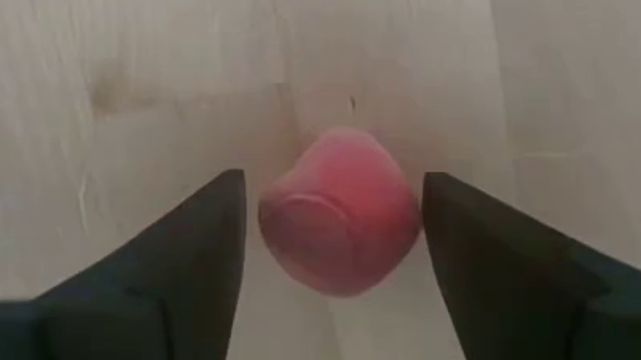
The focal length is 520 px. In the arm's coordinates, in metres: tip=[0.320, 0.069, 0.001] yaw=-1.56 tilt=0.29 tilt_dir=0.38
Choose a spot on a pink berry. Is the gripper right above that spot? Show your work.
Pink berry: pixel (340, 212)
Spot straight below the gripper: (343, 199)
Gap right in the picture ≈ -0.001 m
Gap up in the picture ≈ 0.001 m
Picture right, in the arm's axes = (cos(yaw), sin(yaw)) = (cos(-1.56), sin(-1.56)) = (0.011, -1.000)
Picture up, in the arm's axes = (-sin(yaw), cos(yaw)) = (1.000, 0.011)
Move = gap right × picture right + gap up × picture up = -0.001 × (0.011, -1.000) + 0.001 × (1.000, 0.011) = (0.001, 0.001) m
Goal = tip + move = (0.320, 0.069) + (0.001, 0.001) = (0.321, 0.070) m
Distance to move = √(0.001² + 0.001²) = 0.001 m
Lined up (within 0.02 m)? 0.001 < 0.02, so yes
